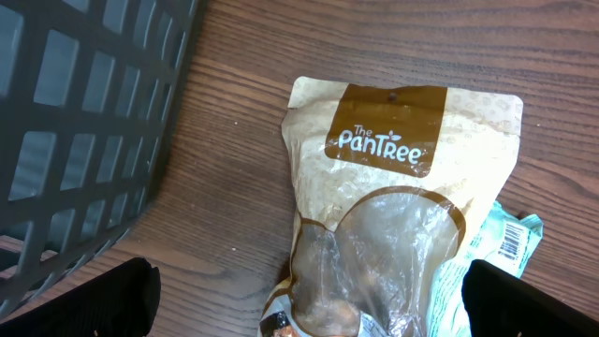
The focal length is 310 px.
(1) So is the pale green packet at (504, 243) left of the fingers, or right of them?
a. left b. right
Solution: b. right
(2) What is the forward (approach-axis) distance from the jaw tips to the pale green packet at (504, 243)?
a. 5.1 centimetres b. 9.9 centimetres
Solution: b. 9.9 centimetres
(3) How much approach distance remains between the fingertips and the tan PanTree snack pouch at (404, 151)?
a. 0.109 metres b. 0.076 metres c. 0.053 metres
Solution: a. 0.109 metres
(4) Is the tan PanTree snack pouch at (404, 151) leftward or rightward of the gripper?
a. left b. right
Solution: b. right
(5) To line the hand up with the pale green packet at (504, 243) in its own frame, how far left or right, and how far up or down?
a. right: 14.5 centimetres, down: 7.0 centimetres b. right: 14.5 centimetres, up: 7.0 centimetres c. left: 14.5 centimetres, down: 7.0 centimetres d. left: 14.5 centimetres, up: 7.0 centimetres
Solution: a. right: 14.5 centimetres, down: 7.0 centimetres
